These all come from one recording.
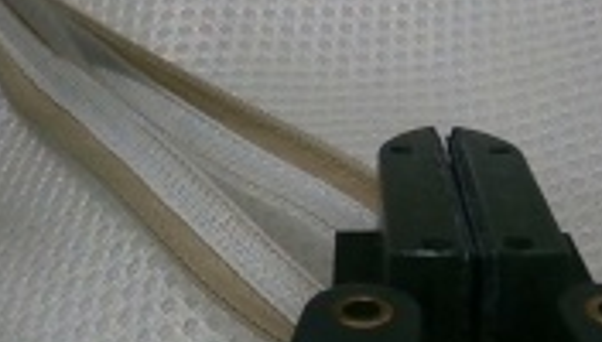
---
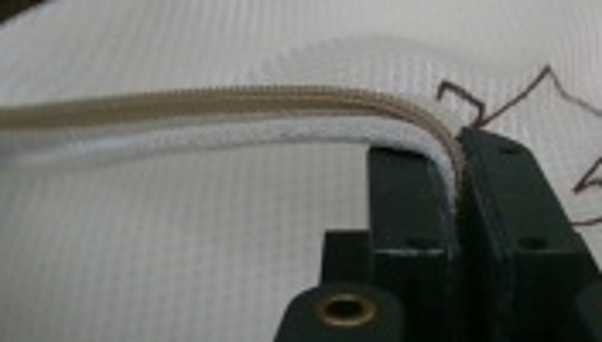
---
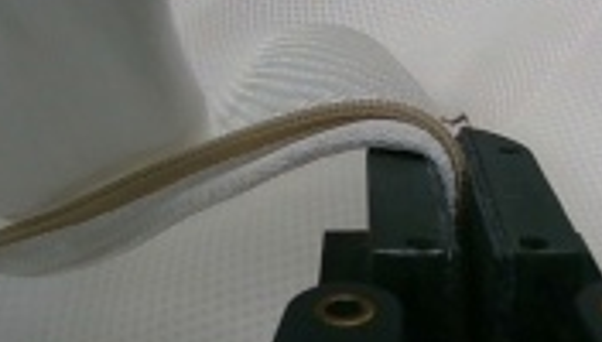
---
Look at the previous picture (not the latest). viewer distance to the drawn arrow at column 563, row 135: 20.9 cm.
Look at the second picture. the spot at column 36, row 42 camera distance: 26.0 cm.
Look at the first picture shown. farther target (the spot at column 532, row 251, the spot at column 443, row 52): The spot at column 443, row 52.
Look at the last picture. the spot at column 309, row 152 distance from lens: 13.4 cm.
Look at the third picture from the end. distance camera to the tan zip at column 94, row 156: 15.2 cm.
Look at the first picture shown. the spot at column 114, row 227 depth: 14.0 cm.
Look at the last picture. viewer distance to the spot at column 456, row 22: 31.7 cm.
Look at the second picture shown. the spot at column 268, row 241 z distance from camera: 19.6 cm.
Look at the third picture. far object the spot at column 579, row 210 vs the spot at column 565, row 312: The spot at column 579, row 210.
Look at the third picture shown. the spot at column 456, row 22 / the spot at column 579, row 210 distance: 12.1 cm.
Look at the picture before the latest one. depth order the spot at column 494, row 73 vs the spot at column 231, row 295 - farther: The spot at column 494, row 73.
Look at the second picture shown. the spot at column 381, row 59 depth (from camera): 23.7 cm.
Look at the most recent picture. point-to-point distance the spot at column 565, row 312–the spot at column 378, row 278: 2.0 cm.
